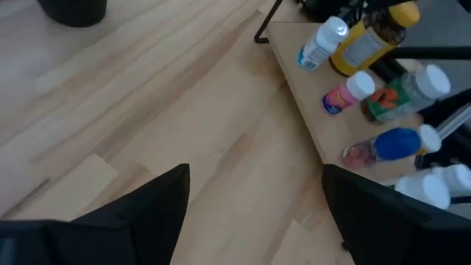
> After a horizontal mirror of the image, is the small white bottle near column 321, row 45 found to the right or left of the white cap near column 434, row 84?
right
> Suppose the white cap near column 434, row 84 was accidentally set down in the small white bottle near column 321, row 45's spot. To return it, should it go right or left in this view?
right
